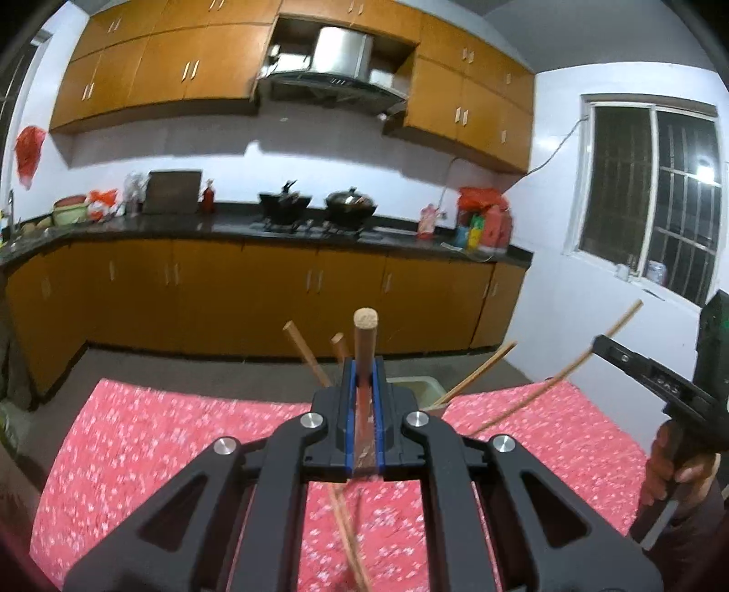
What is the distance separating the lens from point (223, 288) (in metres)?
1.28

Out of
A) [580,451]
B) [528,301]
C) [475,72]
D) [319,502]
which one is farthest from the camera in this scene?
[528,301]

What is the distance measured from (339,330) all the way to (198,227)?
3.129ft

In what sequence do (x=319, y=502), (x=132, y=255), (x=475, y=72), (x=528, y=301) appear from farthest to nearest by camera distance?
1. (x=528, y=301)
2. (x=475, y=72)
3. (x=132, y=255)
4. (x=319, y=502)

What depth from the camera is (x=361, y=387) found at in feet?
0.37

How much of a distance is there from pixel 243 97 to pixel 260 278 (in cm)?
99.3

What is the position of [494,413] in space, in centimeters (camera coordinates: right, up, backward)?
(28.8, -25.5, -53.1)

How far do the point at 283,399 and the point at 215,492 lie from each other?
138.1cm

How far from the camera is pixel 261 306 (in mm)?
1380

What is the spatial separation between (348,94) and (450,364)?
1.85 metres

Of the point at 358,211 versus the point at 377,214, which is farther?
the point at 377,214

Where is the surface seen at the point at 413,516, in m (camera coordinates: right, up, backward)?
(0.068, -0.301, -0.294)

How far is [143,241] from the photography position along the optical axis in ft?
3.45

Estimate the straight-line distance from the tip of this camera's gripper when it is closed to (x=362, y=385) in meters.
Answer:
0.02

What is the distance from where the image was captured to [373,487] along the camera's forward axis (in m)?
0.34

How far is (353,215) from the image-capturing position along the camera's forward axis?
156.8cm

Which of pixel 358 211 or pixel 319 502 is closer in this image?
pixel 319 502

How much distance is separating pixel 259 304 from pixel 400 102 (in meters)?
1.39

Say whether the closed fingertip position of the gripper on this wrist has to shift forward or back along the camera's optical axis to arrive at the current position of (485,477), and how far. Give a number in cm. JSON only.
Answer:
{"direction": "back", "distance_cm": 6.8}

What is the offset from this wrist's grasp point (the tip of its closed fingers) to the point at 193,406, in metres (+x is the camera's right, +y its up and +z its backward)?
(-0.297, -0.157, -0.267)

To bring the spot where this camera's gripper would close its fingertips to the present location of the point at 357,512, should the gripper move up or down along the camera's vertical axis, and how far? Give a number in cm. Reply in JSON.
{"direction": "down", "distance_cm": 25.3}

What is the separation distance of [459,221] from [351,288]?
1.14 m

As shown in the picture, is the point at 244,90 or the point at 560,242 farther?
the point at 560,242

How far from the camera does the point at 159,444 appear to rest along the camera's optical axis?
300 millimetres

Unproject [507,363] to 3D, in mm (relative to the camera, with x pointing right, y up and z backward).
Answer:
(1140, -520, -1961)

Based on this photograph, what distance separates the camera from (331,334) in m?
1.57

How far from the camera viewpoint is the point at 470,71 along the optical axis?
1.34 meters
